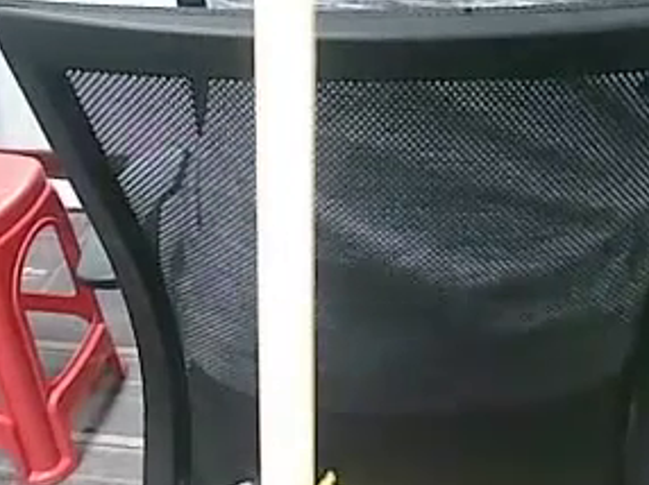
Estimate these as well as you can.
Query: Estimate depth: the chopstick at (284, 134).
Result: 12.6 centimetres
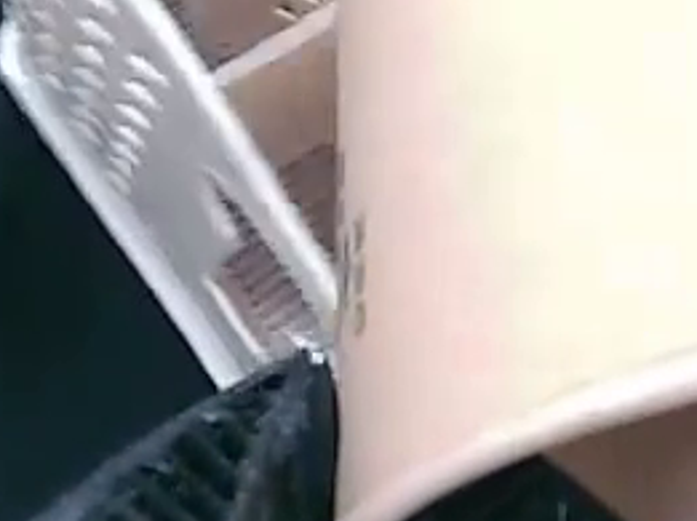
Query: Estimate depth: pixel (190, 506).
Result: 10.7 centimetres
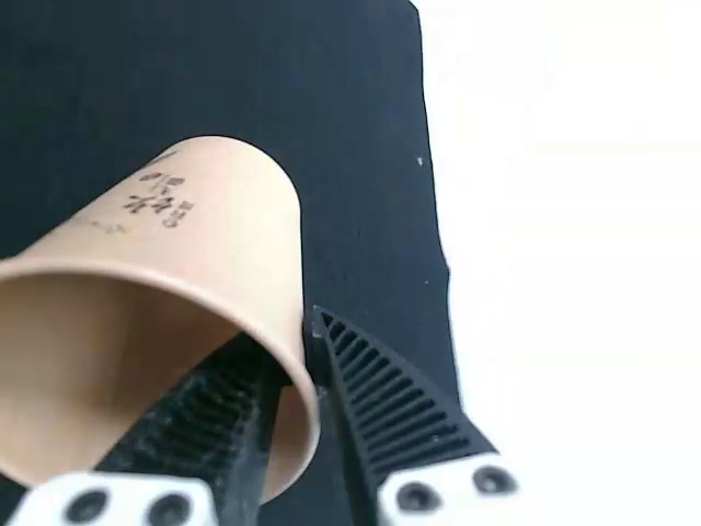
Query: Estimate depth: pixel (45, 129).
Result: 18.3 centimetres
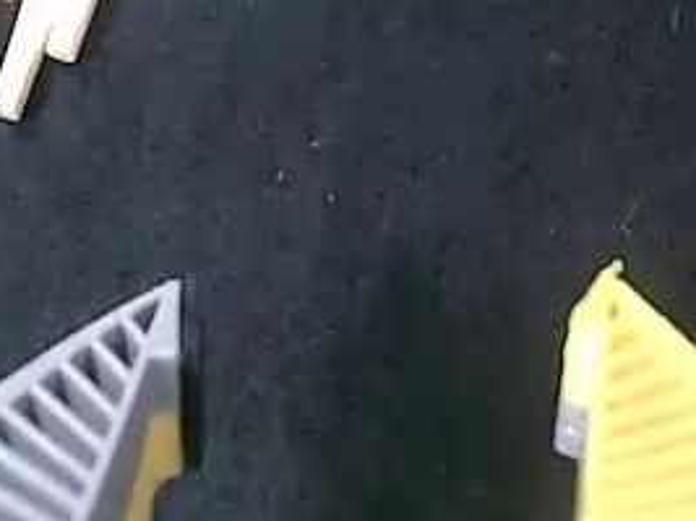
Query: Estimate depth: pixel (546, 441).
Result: 15.3 centimetres
